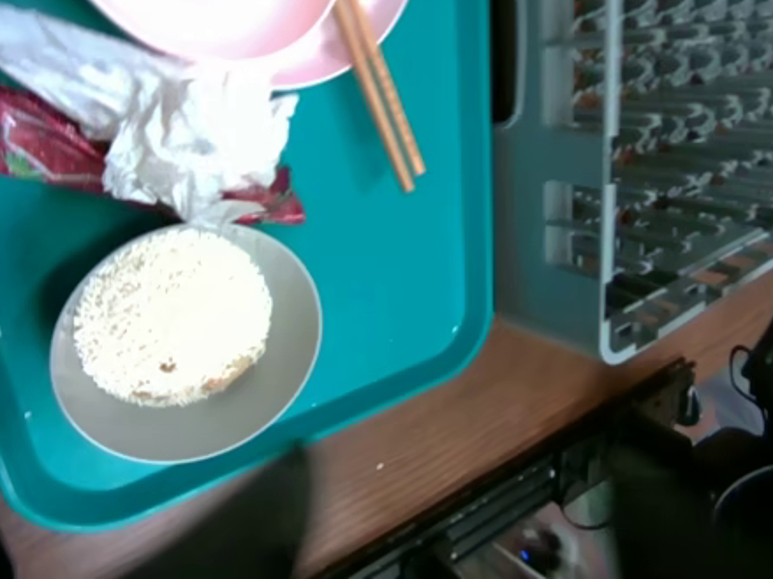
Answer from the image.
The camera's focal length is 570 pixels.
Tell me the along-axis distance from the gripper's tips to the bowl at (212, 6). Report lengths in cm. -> 21.9 cm
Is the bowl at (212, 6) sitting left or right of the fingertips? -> left
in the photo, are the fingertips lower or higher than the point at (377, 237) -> lower
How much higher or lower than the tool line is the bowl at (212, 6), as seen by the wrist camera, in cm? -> 6.4 cm up
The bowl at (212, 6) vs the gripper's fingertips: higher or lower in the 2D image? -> higher
